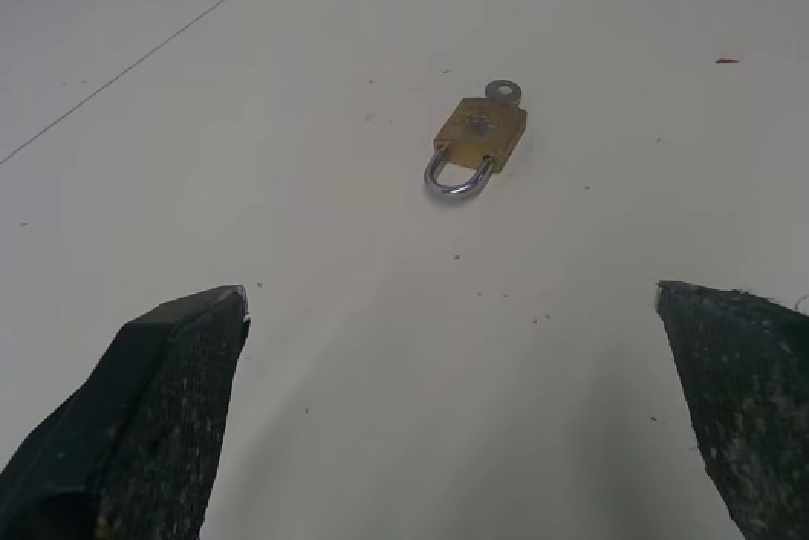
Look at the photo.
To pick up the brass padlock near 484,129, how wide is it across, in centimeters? 2.3cm.
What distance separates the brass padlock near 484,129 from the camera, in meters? 0.187m.
